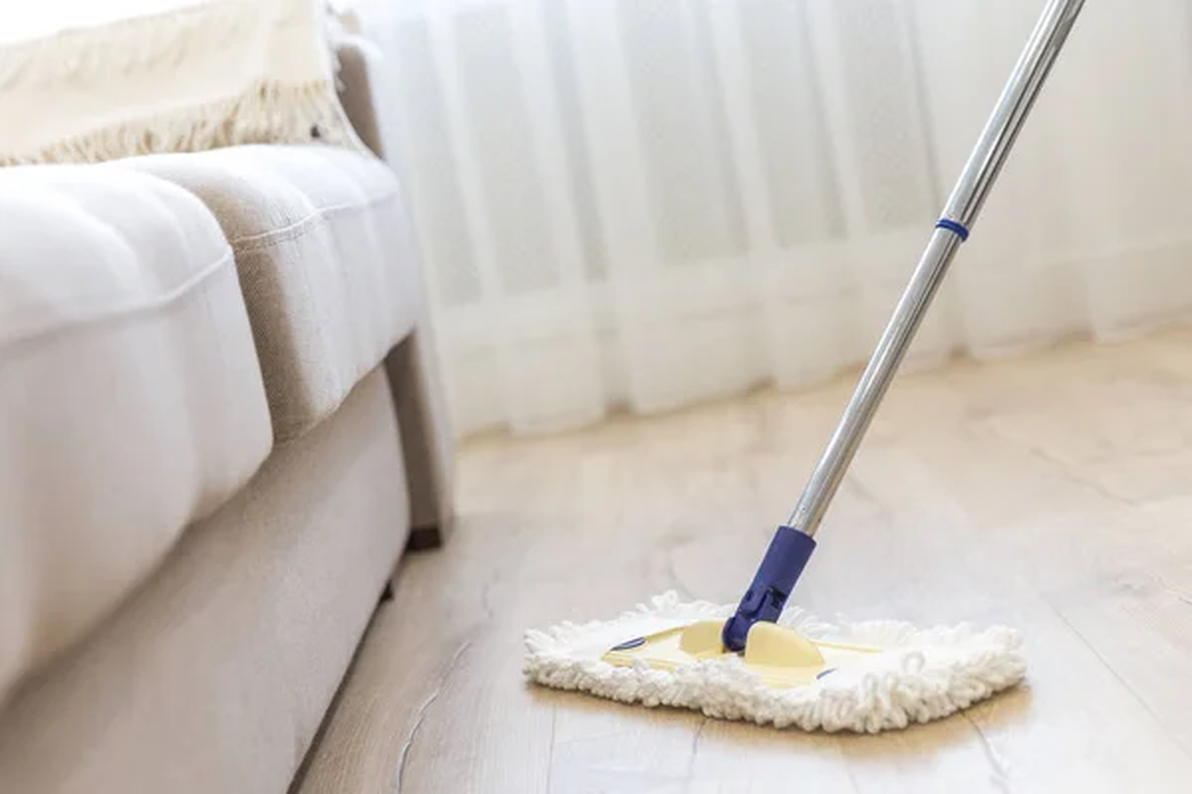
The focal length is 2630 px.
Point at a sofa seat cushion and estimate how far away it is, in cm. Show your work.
Pixel: (308, 263)
Edge pixels: (261, 147), (356, 382)
Span in the image = √((356 - 261)² + (382 - 147)²) = 253 px
Real span ≈ 20.9 cm
Distance = focal length × real span / span in the image = 2630 × 20.9 / 253 = 217.3 cm
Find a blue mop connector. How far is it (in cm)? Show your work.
Pixel: (769, 586)
Edge pixels: (730, 650), (801, 532)
Span in the image = √((801 - 730)² + (650 - 532)²) = 138 px
Real span ≈ 11.8 cm
Distance = focal length × real span / span in the image = 2630 × 11.8 / 138 = 224.9 cm
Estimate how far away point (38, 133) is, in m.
2.830
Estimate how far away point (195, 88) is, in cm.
284.3
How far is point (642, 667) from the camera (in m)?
2.228
